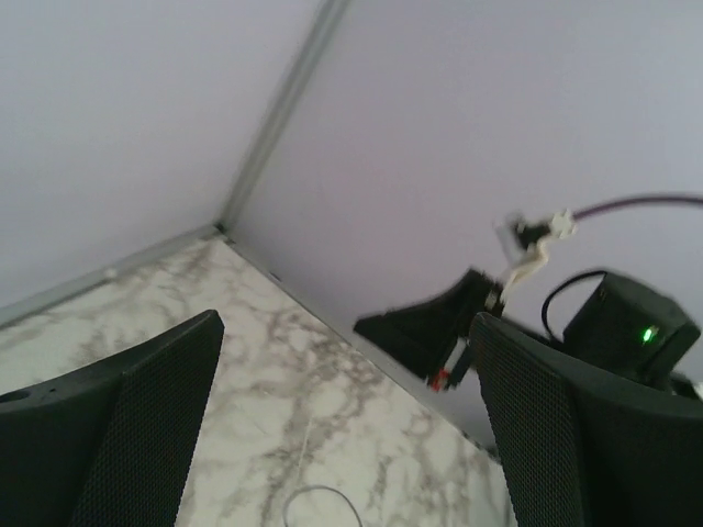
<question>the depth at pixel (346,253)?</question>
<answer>About 851 millimeters</answer>
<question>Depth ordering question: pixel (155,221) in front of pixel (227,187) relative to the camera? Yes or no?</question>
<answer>Yes</answer>
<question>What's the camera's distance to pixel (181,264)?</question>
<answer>About 744 millimeters</answer>
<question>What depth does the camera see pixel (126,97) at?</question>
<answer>About 495 millimeters</answer>
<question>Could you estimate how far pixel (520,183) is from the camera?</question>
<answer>About 685 millimeters</answer>
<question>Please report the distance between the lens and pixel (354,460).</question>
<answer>About 631 millimeters</answer>
